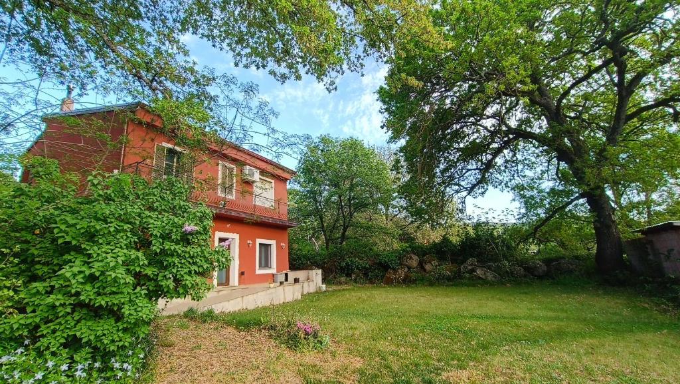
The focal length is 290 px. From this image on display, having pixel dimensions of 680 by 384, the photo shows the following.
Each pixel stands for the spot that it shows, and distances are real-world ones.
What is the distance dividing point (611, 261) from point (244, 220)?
13.5 meters

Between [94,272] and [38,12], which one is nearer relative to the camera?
[94,272]

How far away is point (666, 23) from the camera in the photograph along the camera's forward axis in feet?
27.5

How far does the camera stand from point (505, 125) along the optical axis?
11625 millimetres

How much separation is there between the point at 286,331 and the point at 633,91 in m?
13.0

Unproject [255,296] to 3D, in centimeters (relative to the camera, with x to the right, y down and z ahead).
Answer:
(-270, 336, 938)

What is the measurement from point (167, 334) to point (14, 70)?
4.83 m

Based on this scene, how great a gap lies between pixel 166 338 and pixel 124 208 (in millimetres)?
2694

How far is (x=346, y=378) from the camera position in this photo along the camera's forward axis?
3.77m

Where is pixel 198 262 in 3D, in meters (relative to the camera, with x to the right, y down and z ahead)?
(-1.88, 0.94, 3.90)

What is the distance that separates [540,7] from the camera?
29.6 ft

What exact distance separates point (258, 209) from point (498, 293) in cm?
992

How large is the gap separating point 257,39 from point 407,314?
7.42 meters

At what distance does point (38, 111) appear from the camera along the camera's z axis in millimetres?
4113

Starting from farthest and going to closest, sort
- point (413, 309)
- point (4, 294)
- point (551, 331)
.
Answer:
point (413, 309) → point (551, 331) → point (4, 294)

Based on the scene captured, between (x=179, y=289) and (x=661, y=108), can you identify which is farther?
(x=661, y=108)

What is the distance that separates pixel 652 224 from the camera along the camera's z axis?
409 inches

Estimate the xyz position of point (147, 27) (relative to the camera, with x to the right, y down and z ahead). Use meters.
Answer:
(-3.92, -3.36, 5.96)

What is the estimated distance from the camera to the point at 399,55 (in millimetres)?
6250

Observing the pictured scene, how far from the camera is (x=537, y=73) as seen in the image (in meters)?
9.45

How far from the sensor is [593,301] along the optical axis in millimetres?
8469

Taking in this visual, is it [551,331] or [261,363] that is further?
[551,331]

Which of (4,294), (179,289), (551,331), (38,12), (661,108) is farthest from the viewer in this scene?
(661,108)
